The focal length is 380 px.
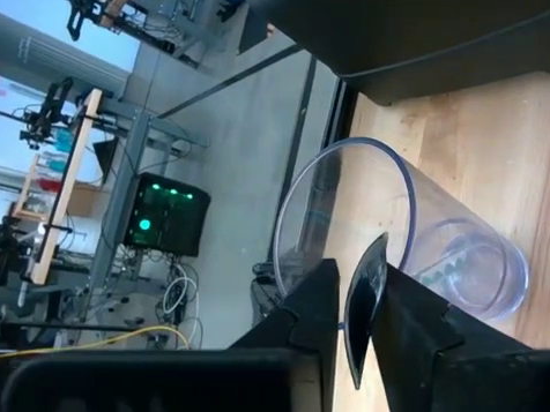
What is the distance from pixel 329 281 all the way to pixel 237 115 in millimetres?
2699

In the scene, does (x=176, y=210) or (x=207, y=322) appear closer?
(x=207, y=322)

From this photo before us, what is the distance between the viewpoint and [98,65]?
4819 mm

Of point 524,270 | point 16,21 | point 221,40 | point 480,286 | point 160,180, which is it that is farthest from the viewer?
point 16,21

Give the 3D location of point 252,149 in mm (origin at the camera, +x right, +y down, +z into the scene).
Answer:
(-133, -353, 2372)

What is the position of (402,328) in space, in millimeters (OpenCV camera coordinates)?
(25, 24, 70)

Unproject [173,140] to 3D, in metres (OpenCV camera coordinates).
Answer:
(-0.801, -0.528, 3.114)

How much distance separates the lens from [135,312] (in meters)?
3.118

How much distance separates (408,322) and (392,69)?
0.263 meters

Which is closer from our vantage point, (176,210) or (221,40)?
(176,210)

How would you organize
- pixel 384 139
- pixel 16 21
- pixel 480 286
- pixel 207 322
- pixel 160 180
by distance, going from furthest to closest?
1. pixel 16 21
2. pixel 160 180
3. pixel 207 322
4. pixel 384 139
5. pixel 480 286

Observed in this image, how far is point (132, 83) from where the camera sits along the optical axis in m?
5.054

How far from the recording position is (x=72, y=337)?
303.5 cm

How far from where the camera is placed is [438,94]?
0.987ft

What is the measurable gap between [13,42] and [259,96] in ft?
11.626

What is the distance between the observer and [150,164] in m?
3.155

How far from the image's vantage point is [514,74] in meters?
0.248

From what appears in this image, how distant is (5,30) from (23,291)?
300.9 cm

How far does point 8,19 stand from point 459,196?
213.78 inches

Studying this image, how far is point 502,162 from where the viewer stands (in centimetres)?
25.1

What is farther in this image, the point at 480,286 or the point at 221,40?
the point at 221,40

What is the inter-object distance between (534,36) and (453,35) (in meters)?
0.047

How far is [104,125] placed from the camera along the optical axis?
2.718m
